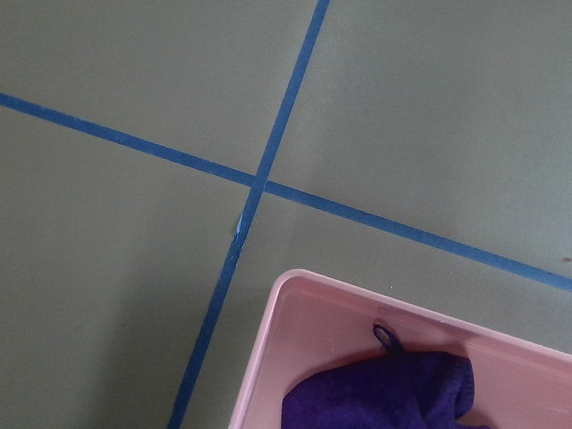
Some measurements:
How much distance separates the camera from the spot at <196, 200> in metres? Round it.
0.34 m.
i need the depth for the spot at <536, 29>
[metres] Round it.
0.38 m.
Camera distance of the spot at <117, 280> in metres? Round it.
0.32 m.
